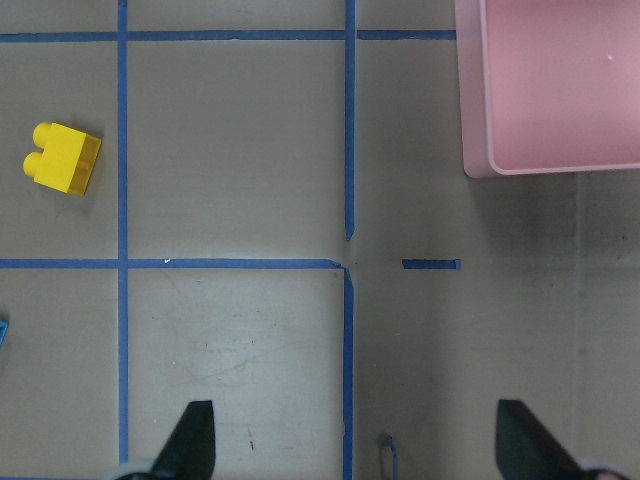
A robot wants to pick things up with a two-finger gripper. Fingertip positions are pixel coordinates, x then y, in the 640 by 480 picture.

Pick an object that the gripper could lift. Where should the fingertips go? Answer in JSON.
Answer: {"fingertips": [[31, 146], [100, 171]]}

